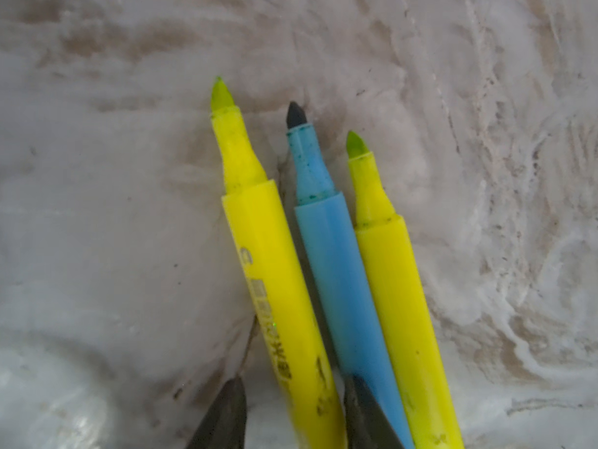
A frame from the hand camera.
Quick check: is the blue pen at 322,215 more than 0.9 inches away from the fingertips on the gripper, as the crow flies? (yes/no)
yes
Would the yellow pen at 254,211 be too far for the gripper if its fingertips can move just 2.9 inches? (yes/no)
no
